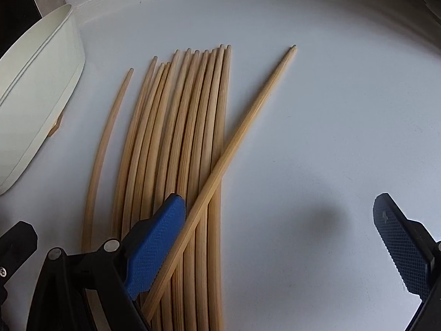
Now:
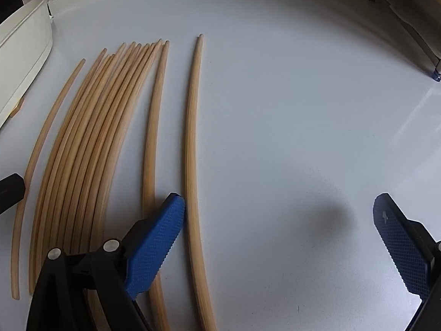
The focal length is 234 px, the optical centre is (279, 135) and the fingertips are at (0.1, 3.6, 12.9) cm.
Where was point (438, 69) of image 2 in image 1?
out of view
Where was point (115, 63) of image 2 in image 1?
[174, 71]
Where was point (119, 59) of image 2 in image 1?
[177, 67]
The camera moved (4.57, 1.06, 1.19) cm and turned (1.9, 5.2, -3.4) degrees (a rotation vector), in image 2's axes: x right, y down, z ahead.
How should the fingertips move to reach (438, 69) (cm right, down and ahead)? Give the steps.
Match in image 1: out of view, so can't triangulate
Estimated depth: about 20.3 cm
Right of the camera: about 17.2 cm
Down from the camera: about -7.2 cm
Offset = (right, down, depth) - fingertips = (17.2, -7.2, 20.3) - (0.1, 3.6, 12.9) = (17.1, -10.8, 7.4) cm
Would closing now pinch that exact spot? no
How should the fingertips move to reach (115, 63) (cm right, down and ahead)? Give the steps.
Match in image 1: (174, 71)
Lens distortion: too large to triangulate
Estimated depth: about 17.6 cm
Right of the camera: about -15.8 cm
Down from the camera: about -7.0 cm
Offset = (right, down, depth) - fingertips = (-15.8, -7.0, 17.6) - (0.1, 3.6, 12.9) = (-15.9, -10.6, 4.7) cm
Would closing now pinch that exact spot? no
